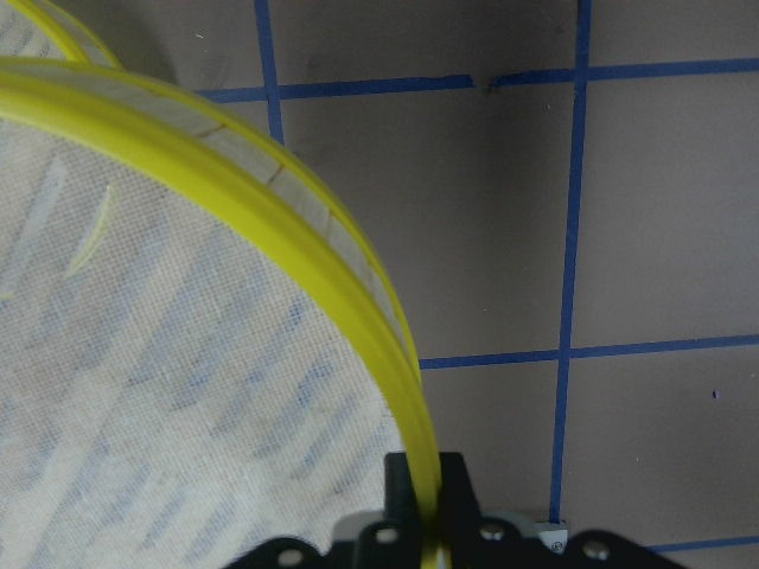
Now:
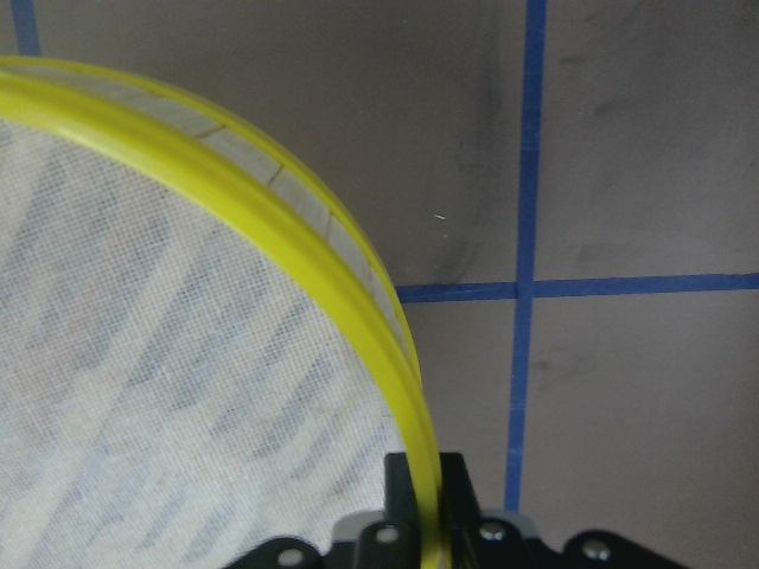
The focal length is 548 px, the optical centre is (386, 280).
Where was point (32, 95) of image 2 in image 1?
moved
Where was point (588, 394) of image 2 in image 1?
[336, 177]
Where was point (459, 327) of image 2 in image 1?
hidden
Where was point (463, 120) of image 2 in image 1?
out of view
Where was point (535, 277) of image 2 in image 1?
[278, 83]
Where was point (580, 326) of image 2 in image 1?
[319, 121]
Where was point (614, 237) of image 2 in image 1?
[332, 48]
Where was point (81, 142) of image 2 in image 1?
moved
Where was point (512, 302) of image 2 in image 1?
[264, 103]
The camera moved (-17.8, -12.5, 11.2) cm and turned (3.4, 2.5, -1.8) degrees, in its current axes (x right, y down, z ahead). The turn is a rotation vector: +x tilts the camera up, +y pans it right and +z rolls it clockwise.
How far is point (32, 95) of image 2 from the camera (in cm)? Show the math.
In image 1: it moved, so can't triangulate
Depth ≈ 10.7 cm
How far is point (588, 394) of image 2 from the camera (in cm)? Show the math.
In image 1: (336, 177)
Lens distortion: small
Without the rotation = (336, 177) rotated by (-3.4, -2.5, 1.8) degrees = (315, 208)
Shift in x = 315 − 588 = -273 px
Pixels from centre = 315 − 386 = -71 px
Depth = (focal length × move right − pixels from centre × move ahead) / shift = (548 × (-17.8) − (-71) × 11.2) / (-273) = (-9754.4 − (-795.2)) / (-273) = -8959.2 / (-273) = 32.8 cm
